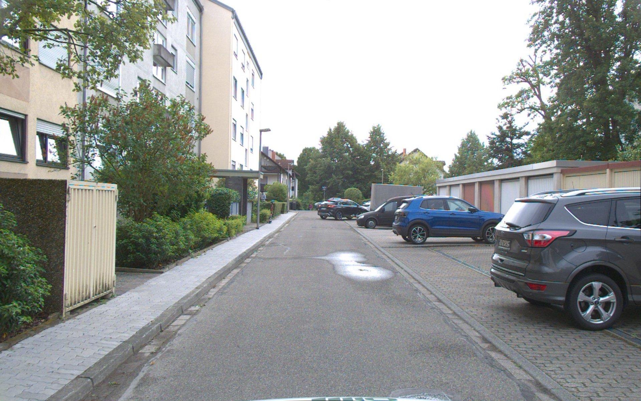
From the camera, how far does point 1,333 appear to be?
17.0ft

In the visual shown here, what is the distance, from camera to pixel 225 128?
35.4 m

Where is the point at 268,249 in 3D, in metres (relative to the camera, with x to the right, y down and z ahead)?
(-1.75, 1.52, 16.59)

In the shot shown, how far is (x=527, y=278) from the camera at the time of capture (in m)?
6.98

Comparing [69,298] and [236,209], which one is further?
[236,209]

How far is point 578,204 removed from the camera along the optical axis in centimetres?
697

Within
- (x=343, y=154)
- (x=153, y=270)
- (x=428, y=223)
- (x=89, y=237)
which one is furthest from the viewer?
(x=343, y=154)

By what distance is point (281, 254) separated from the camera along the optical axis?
14953 millimetres

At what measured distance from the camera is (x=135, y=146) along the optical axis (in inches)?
430

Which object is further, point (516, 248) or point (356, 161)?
point (356, 161)

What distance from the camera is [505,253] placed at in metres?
7.54

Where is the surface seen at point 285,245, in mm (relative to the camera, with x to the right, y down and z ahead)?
(-1315, 1515, 17755)

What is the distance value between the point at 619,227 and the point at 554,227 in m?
0.83

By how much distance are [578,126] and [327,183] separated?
3979 cm

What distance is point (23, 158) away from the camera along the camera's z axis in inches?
568

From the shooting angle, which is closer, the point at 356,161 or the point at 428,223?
the point at 428,223

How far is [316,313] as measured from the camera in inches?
282

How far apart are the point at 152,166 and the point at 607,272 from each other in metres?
8.97

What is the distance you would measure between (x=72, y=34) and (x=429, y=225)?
540 inches

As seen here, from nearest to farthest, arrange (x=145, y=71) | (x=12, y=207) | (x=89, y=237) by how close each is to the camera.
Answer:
(x=12, y=207) → (x=89, y=237) → (x=145, y=71)

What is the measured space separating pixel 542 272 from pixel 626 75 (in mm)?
31016

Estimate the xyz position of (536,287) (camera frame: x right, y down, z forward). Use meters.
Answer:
(2.70, 1.10, 6.90)

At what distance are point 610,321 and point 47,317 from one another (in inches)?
262
